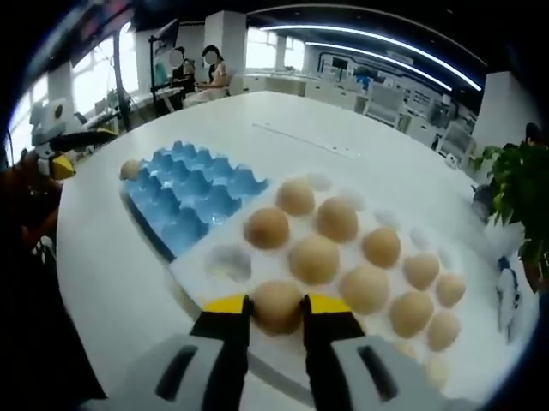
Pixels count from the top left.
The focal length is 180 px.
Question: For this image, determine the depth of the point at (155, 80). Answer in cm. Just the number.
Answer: 106.5

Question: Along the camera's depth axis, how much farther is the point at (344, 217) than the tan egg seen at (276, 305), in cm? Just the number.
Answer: 5.4

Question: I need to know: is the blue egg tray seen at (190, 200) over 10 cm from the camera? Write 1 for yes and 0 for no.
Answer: 1

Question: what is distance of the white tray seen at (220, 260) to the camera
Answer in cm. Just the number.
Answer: 14.1

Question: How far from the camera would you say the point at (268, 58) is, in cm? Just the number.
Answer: 407.6

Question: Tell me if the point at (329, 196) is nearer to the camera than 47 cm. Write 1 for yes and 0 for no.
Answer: 1

